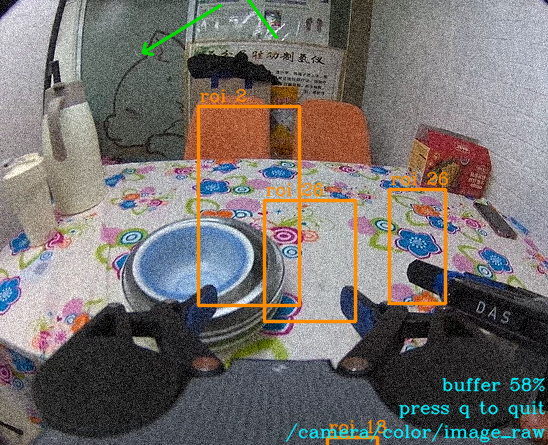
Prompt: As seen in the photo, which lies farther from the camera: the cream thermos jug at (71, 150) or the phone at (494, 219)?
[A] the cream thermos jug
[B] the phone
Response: [B]

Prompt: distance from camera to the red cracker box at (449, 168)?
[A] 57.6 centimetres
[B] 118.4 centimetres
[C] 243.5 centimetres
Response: [A]

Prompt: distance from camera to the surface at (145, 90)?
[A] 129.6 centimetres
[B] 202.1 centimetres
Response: [A]

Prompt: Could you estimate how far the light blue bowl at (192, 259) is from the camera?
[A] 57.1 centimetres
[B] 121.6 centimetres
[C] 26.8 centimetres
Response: [C]

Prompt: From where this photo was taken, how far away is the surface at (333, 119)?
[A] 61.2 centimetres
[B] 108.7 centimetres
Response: [B]

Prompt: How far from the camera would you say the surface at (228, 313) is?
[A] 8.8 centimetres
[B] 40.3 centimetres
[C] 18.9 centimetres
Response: [C]

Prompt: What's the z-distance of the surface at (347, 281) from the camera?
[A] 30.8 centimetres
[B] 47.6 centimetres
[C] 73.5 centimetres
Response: [A]

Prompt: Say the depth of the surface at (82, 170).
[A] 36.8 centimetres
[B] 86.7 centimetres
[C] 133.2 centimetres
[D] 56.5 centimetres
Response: [A]

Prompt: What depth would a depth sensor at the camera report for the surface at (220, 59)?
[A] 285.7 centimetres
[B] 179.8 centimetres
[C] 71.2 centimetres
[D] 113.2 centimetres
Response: [D]

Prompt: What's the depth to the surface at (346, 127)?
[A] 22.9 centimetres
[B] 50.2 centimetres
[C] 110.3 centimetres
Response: [C]

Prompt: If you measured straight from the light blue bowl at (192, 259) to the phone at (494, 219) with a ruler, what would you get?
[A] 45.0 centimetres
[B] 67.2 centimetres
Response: [B]

